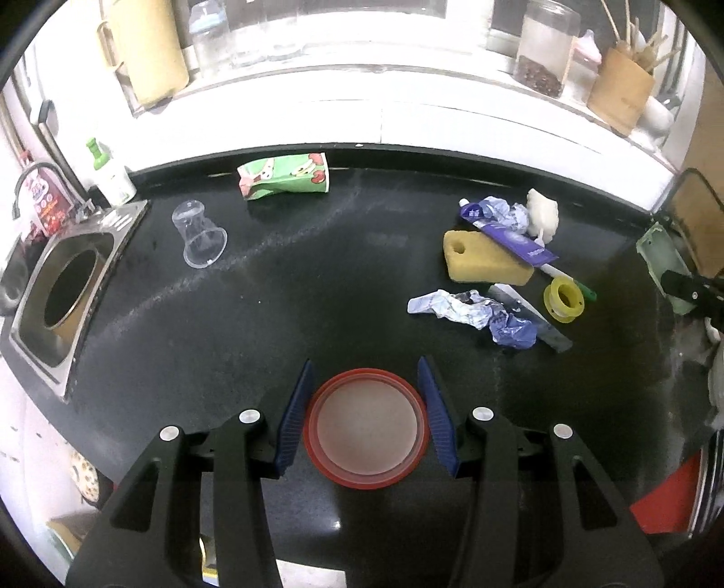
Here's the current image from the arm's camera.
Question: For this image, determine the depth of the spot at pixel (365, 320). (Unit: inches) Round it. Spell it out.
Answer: eleven inches

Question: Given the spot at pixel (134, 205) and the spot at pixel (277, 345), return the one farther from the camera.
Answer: the spot at pixel (134, 205)

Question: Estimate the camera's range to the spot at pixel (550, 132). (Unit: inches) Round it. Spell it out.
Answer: twelve inches

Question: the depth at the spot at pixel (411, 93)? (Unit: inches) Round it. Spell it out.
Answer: twelve inches

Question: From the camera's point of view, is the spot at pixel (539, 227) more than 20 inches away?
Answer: nope

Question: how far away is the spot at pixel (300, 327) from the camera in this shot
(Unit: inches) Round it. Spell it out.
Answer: eleven inches

